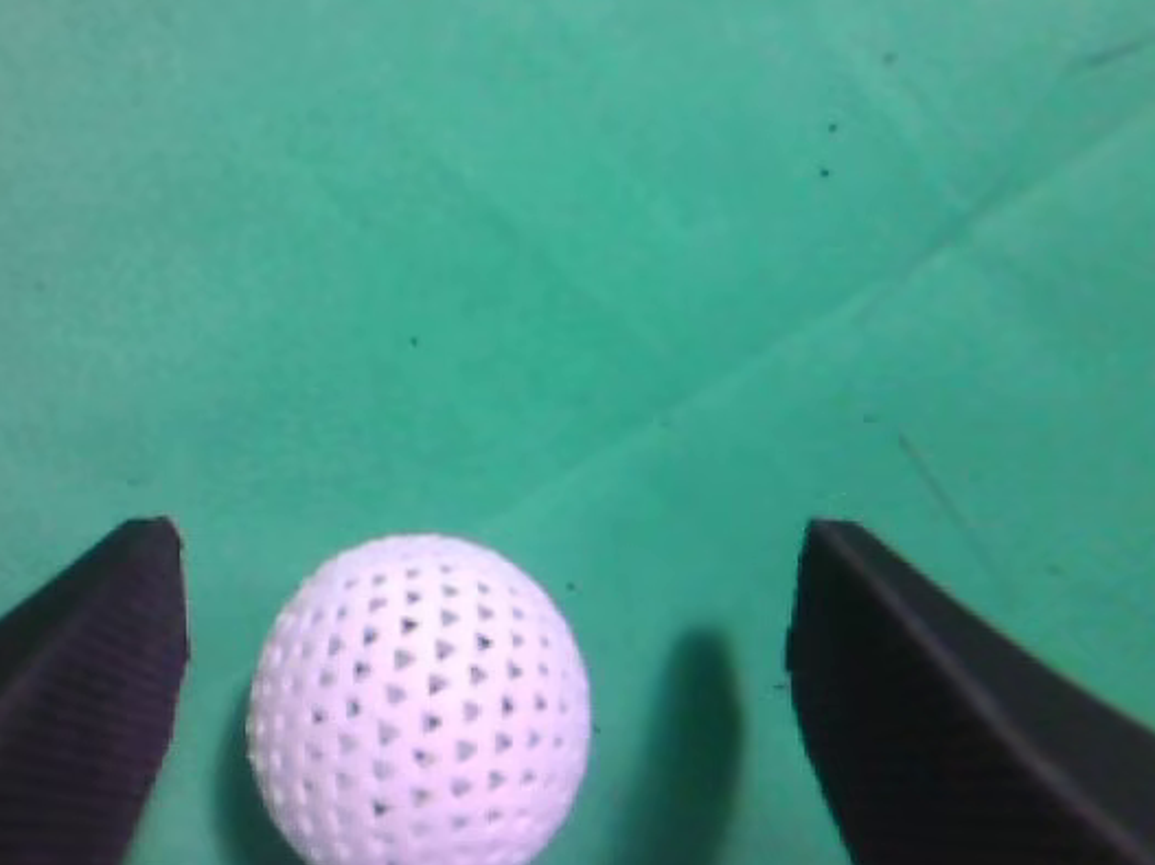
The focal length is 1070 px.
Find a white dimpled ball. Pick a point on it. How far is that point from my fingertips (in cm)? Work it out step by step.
Where the fingertips would meet: pixel (498, 598), depth ≈ 12.0 cm
White dimpled ball: pixel (421, 693), depth ≈ 11.2 cm
Forward = object depth - fingertip depth = 11.2 - 12.0 = -0.8 cm
Right of the fingertips ≈ -0.8 cm
Down from the fingertips ≈ 0.8 cm
Straight-line distance = √(forward² + right² + down²) = √((-0.8)² + (-0.8)² + 0.8²) = 1.4 cm
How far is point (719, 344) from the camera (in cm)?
15.4
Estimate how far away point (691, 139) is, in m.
0.154
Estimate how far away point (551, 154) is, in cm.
15.4
